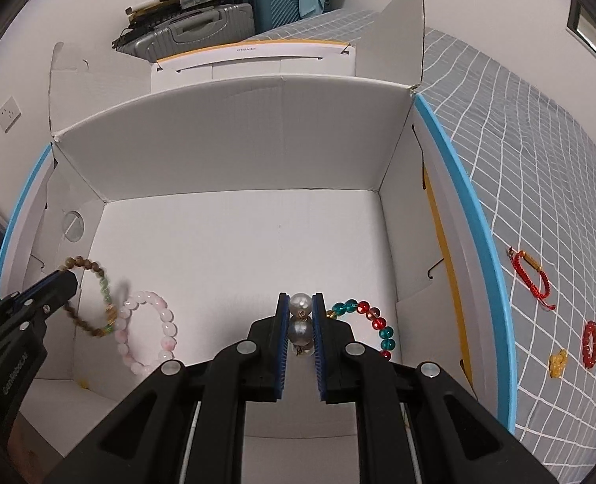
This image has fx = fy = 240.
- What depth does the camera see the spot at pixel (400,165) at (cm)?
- approx. 17.1cm
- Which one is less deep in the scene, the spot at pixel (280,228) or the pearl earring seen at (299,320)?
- the pearl earring seen at (299,320)
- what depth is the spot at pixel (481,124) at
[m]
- approx. 0.348m
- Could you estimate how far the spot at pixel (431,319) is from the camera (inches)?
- approx. 5.0in
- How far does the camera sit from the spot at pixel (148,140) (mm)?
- approx. 165mm
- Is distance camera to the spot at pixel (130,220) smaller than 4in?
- no
